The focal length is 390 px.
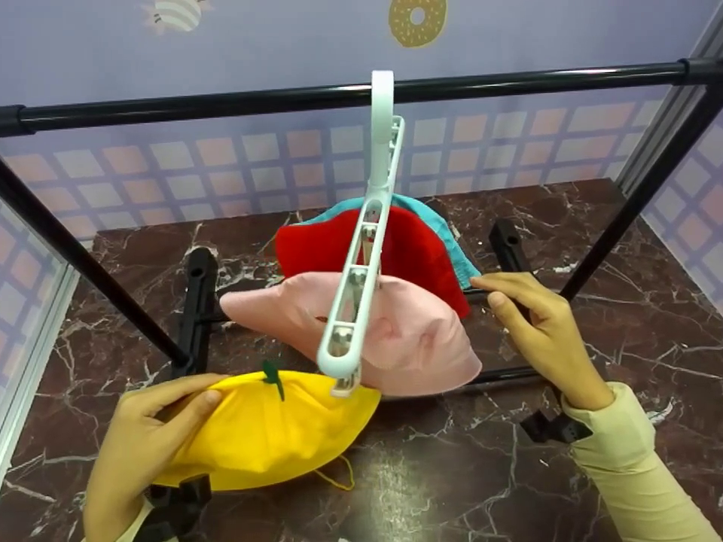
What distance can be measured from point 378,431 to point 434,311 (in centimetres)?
25.9

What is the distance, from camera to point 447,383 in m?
0.487

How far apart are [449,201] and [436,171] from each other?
0.074 m

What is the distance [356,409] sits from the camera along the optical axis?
0.459 metres

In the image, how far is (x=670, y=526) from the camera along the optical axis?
0.337m

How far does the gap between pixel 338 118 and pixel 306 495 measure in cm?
59.5

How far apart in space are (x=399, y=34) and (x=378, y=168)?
393 mm

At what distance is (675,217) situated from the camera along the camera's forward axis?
2.596 ft

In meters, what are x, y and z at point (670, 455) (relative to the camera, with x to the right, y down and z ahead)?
(0.419, 0.250, 0.525)

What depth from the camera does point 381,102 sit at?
28.3 cm

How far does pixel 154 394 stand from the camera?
1.102ft

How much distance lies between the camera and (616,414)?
1.139ft

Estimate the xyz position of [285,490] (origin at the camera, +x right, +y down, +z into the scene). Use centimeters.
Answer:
(-9.8, 28.2, 50.3)

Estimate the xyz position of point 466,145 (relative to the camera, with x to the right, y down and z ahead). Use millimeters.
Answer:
(206, -246, 777)

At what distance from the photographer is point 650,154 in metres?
0.802

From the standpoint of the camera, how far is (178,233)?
79.7cm

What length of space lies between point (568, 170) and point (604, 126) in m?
0.106
